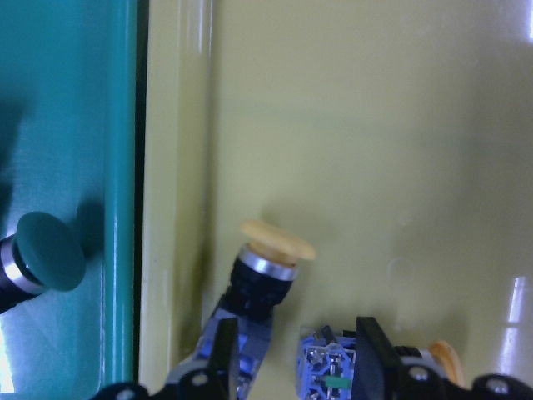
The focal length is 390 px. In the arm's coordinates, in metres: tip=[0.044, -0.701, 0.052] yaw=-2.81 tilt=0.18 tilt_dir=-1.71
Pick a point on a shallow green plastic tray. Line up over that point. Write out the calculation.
Shallow green plastic tray: at (67, 52)
Going straight down, the gripper lands at: (283, 312)
Offset right in the picture ≈ -0.107 m
Offset up in the picture ≈ 0.134 m
Picture right, in the arm's axes = (cos(yaw), sin(yaw)) = (cos(-2.81), sin(-2.81)) = (-0.946, -0.326)
Picture up, in the arm's axes = (-sin(yaw), cos(yaw)) = (0.326, -0.946)
Move = offset right * picture right + offset up * picture up = -0.107 * (-0.946, -0.326) + 0.134 * (0.326, -0.946) = (0.145, -0.092) m
New position = tip + move = (0.044, -0.701) + (0.145, -0.092) = (0.189, -0.793) m
Length of the move = sqrt(0.145^2 + (-0.092)^2) = 0.172 m
Lined up to begin with (within 0.02 m)? 0.172 >= 0.02, so no
